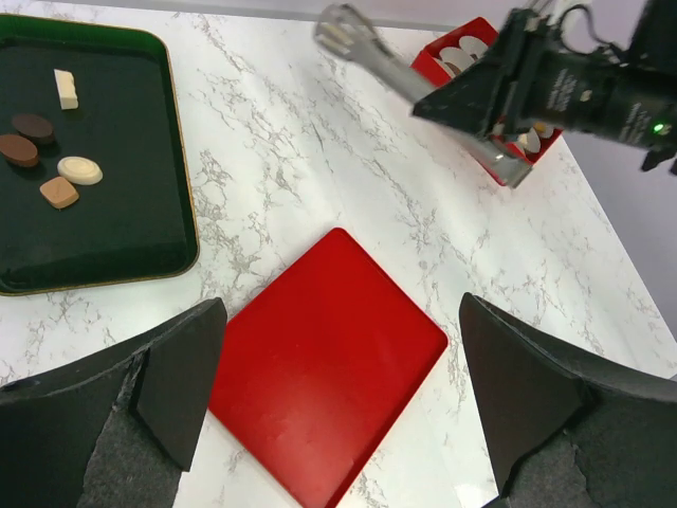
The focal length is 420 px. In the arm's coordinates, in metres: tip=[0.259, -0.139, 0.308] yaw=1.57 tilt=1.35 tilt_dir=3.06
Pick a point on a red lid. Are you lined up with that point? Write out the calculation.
Red lid: at (330, 351)
Spot straight below the gripper: (232, 401)
Error right in the image ≈ 0.099 m
Error up in the image ≈ 0.056 m
Image right, in the arm's axes = (cos(yaw), sin(yaw)) = (cos(1.57), sin(1.57)) = (0.001, 1.000)
Image up, in the arm's axes = (-sin(yaw), cos(yaw)) = (-1.000, 0.001)
Move = error right · image right + error up · image up = 0.099 · (0.001, 1.000) + 0.056 · (-1.000, 0.001) = (-0.056, 0.099) m
Target = tip + move = (0.259, -0.139) + (-0.056, 0.099) = (0.203, -0.040) m
Length of the move = √((-0.056)² + 0.099²) = 0.114 m
Lined up (within 0.02 m)? 0.114 ≥ 0.02, so no
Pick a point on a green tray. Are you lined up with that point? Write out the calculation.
Green tray: at (128, 230)
Spot straight below the gripper: (232, 401)
Error right in the image ≈ -0.123 m
Error up in the image ≈ 0.159 m
Image right, in the arm's axes = (cos(yaw), sin(yaw)) = (cos(1.57), sin(1.57)) = (0.001, 1.000)
Image up, in the arm's axes = (-sin(yaw), cos(yaw)) = (-1.000, 0.001)
Move = error right · image right + error up · image up = -0.123 · (0.001, 1.000) + 0.159 · (-1.000, 0.001) = (-0.159, -0.123) m
Target = tip + move = (0.259, -0.139) + (-0.159, -0.123) = (0.100, -0.262) m
Length of the move = √((-0.159)² + (-0.123)²) = 0.201 m
Lined up (within 0.02 m)? 0.201 ≥ 0.02, so no
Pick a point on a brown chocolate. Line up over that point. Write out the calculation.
Brown chocolate: at (17, 148)
Spot straight below the gripper: (232, 401)
Error right in the image ≈ -0.230 m
Error up in the image ≈ 0.213 m
Image right, in the arm's axes = (cos(yaw), sin(yaw)) = (cos(1.57), sin(1.57)) = (0.001, 1.000)
Image up, in the arm's axes = (-sin(yaw), cos(yaw)) = (-1.000, 0.001)
Move = error right · image right + error up · image up = -0.230 · (0.001, 1.000) + 0.213 · (-1.000, 0.001) = (-0.213, -0.230) m
Target = tip + move = (0.259, -0.139) + (-0.213, -0.230) = (0.046, -0.369) m
Length of the move = √((-0.213)² + (-0.230)²) = 0.313 m
Lined up before the move (within 0.02 m)? 0.313 ≥ 0.02, so no
